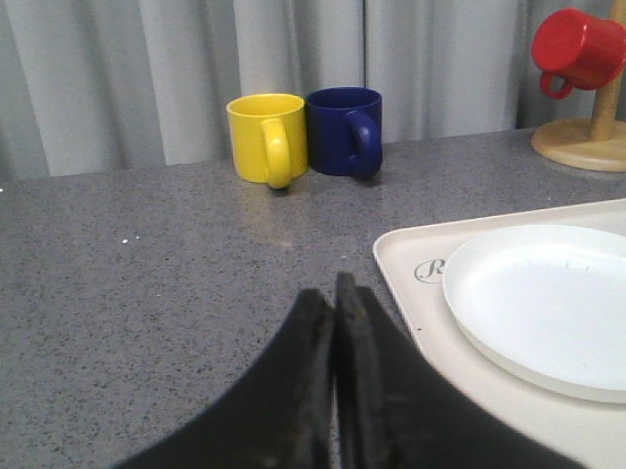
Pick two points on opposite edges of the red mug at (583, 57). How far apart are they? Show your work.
True size ≈ 8.9 cm
Edge pixels: (571, 8), (591, 89)
Size in pixels = √((591 − 571)² + (89 − 8)²) = 83 px
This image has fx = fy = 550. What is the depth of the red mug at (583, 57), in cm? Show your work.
Distance from the camera = focal length × true size / size in pixels = 550 × 8.9 / 83 = 59.0 cm
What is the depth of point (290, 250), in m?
0.50
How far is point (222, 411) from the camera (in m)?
0.07
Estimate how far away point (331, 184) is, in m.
0.62
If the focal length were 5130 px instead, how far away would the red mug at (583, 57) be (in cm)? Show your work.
Distance from the camera = focal length × true size / size in pixels = 5130 × 8.9 / 83 = 550.1 cm
